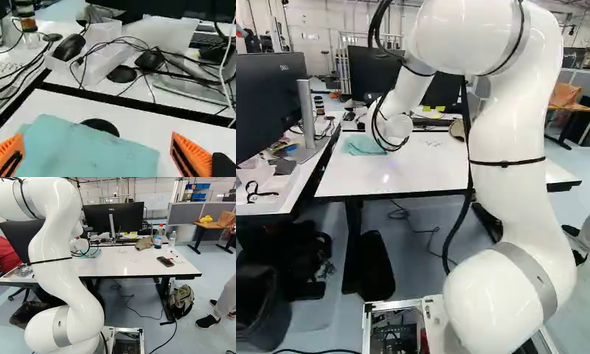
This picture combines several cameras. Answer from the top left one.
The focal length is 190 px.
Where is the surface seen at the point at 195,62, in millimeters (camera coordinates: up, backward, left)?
(74, -571, -222)

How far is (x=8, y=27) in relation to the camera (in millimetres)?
759

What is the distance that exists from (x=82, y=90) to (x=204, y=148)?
0.279 m

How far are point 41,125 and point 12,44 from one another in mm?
545

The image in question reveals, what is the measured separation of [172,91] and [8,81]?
460mm

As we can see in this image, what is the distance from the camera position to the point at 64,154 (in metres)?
0.288

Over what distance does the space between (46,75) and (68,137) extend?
0.955ft

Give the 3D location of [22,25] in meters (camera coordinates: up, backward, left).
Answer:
(0.232, -0.650, 0.352)

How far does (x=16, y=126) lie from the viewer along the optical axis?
1.116 feet

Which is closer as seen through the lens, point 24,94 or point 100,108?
point 100,108

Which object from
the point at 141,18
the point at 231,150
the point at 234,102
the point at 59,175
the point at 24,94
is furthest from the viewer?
the point at 141,18

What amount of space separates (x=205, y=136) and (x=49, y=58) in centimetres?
40.8

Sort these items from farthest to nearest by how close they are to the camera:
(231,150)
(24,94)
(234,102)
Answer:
(24,94)
(234,102)
(231,150)

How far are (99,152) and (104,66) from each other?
23.4 centimetres

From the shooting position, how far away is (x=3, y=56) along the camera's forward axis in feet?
2.092

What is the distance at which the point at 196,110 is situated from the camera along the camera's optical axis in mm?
423

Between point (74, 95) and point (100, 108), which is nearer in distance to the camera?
point (100, 108)

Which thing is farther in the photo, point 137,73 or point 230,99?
point 137,73

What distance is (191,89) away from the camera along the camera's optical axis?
0.468m

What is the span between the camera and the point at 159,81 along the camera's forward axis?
485 mm

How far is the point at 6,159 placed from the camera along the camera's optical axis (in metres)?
0.136

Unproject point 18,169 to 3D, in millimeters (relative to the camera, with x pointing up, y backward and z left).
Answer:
(-123, -257, 149)

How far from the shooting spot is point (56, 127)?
323 mm
